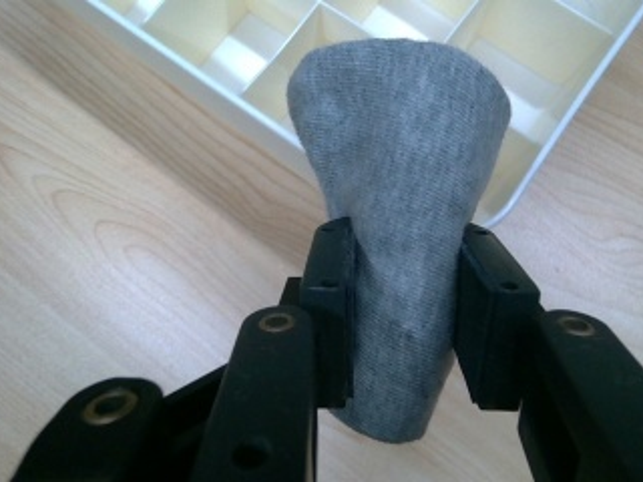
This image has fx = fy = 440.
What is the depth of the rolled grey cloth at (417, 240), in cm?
9.0
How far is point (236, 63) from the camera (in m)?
0.241
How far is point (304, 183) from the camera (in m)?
0.230
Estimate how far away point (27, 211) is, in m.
0.230
